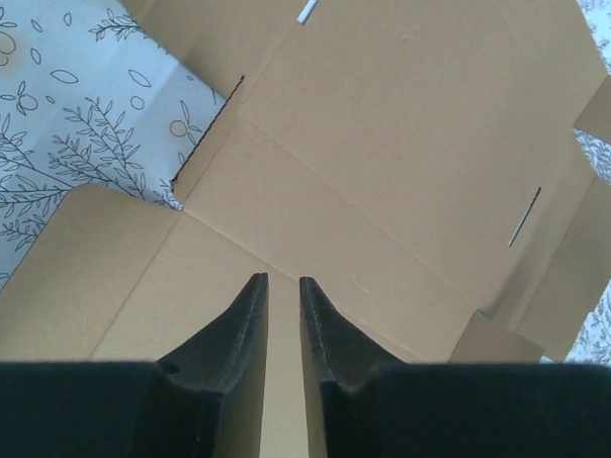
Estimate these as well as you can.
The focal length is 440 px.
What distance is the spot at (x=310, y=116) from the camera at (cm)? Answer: Maybe 25.3 centimetres.
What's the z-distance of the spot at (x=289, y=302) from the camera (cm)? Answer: Somewhere near 26.9 centimetres.
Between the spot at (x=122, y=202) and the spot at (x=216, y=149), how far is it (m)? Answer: About 0.055 metres apart.
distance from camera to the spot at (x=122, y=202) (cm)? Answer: 20.8 centimetres or so.
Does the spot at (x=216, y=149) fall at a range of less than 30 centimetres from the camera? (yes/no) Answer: yes
